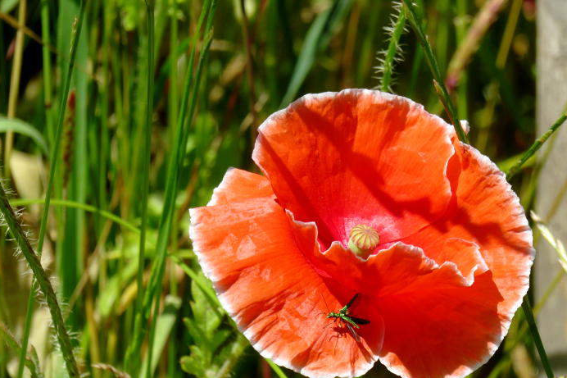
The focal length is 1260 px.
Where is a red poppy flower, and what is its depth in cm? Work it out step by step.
Location: (365, 242)
Edges: (191, 210), (528, 286)
Size in pixels = sqrt((528 - 191)^2 + (286 - 210)^2) = 345 px
Physical size ≈ 7.5 cm
Depth = focal length * physical size / size in pixels = 1260 * 7.5 / 345 = 27.4 cm
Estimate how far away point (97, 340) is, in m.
0.388
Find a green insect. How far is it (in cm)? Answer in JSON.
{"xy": [348, 318], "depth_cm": 26.5}
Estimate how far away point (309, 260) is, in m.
0.273
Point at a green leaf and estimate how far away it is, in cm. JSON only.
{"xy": [206, 337], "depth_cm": 33.0}
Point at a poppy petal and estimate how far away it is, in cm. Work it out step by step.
Location: (277, 284)
Edges: (211, 200), (349, 375)
Size in pixels = sqrt((349 - 211)^2 + (375 - 200)^2) = 223 px
Physical size ≈ 4.7 cm
Depth = focal length * physical size / size in pixels = 1260 * 4.7 / 223 = 26.6 cm
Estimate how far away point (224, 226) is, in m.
0.269
